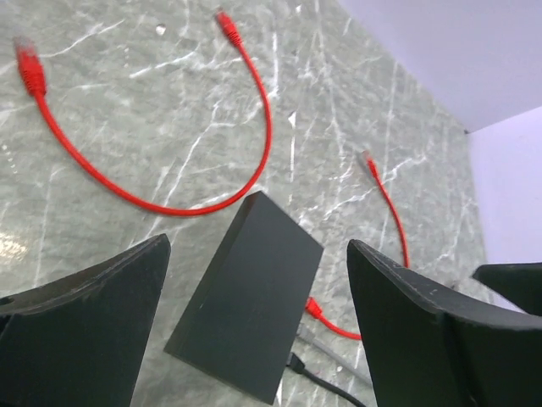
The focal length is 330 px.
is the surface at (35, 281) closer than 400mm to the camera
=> Yes
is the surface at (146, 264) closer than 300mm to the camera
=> Yes
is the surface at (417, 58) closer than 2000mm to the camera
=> Yes
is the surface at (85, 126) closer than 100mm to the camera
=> No
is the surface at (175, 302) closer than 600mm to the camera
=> Yes
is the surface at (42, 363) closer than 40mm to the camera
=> No
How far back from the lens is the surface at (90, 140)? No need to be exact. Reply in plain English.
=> The surface at (90, 140) is at a depth of 253mm.
